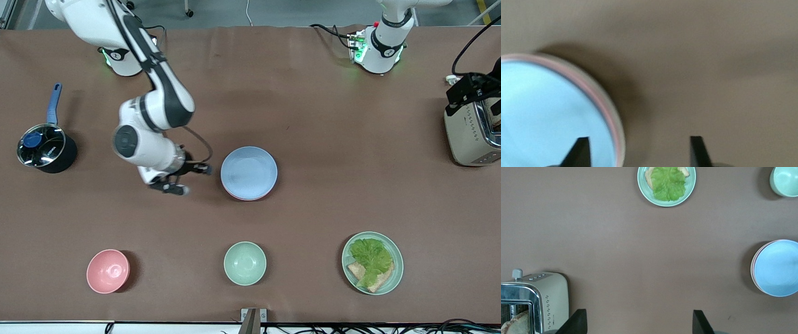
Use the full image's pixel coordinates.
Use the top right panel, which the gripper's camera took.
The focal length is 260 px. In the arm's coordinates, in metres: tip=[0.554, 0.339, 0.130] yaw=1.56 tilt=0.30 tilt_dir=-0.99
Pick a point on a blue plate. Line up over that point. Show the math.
Blue plate: at (526, 125)
Spot straight below the gripper: (674, 77)
Offset right in the image ~ -0.169 m
Offset up in the image ~ -0.064 m
Image right, in the arm's axes = (cos(yaw), sin(yaw)) = (cos(1.56), sin(1.56)) = (0.011, 1.000)
Image up, in the arm's axes = (-sin(yaw), cos(yaw)) = (-1.000, 0.011)
Move = offset right * image right + offset up * image up = -0.169 * (0.011, 1.000) + (-0.064) * (-1.000, 0.011) = (0.062, -0.170) m
Goal = tip + move = (0.554, 0.339) + (0.062, -0.170) = (0.616, 0.169) m
Distance to move = sqrt(0.062**2 + (-0.170)**2) = 0.181 m
Lined up before moving (within 0.02 m)? 0.181 >= 0.02, so no
